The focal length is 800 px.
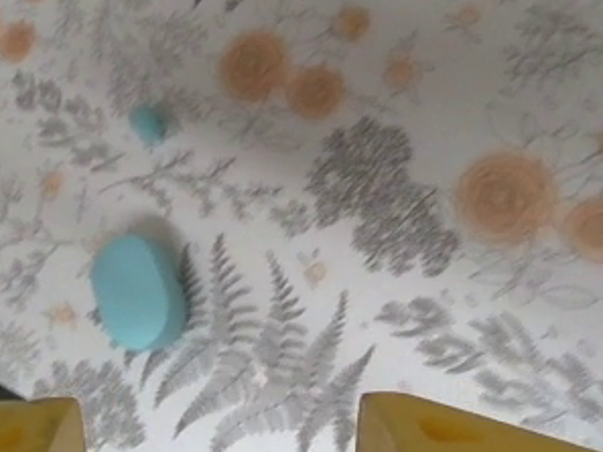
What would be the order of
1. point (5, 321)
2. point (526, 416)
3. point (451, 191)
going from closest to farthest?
point (526, 416), point (451, 191), point (5, 321)

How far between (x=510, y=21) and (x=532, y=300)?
0.128m

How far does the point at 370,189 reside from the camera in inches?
15.13

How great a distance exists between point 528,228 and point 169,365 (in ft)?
0.613

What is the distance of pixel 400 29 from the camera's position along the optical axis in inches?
15.41

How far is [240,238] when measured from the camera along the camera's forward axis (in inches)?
15.99

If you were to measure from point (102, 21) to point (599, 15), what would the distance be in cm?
27.7

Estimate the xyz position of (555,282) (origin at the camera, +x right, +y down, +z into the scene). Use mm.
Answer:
(104, 22, 348)

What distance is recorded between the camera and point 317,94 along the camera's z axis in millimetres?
403

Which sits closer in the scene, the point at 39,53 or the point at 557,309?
the point at 557,309

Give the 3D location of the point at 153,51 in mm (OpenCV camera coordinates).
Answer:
(-86, -101, 447)

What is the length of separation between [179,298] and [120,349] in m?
0.052

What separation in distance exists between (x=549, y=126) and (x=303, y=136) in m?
0.116

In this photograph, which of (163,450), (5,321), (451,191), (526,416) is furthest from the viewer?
(5,321)

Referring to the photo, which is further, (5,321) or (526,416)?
(5,321)

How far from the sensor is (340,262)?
384 mm

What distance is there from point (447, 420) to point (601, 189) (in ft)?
0.929

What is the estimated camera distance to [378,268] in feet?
1.238

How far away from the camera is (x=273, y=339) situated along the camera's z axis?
0.391 m

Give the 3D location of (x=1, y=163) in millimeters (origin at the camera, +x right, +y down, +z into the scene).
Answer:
(-187, -38, 477)

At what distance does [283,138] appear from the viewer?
0.406 meters

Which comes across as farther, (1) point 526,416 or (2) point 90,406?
(2) point 90,406

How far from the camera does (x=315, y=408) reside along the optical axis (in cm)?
37.7
